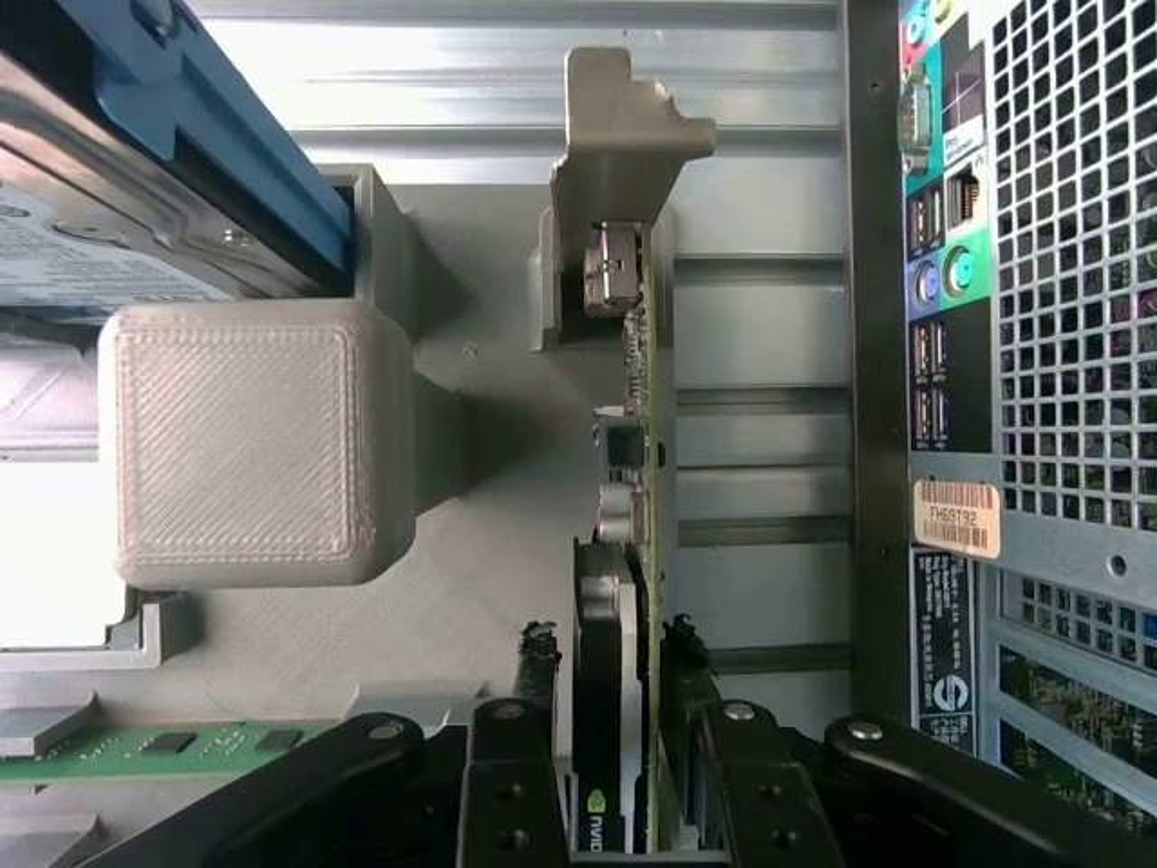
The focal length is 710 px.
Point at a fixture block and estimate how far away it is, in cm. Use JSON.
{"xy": [235, 443], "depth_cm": 6.8}
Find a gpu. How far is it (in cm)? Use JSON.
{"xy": [611, 704], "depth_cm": 13.5}
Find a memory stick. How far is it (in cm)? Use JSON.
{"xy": [163, 744], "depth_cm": 19.1}
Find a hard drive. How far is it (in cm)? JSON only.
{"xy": [111, 216], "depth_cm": 10.9}
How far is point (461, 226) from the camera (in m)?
0.210
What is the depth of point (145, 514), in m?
0.068
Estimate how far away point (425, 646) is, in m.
0.208
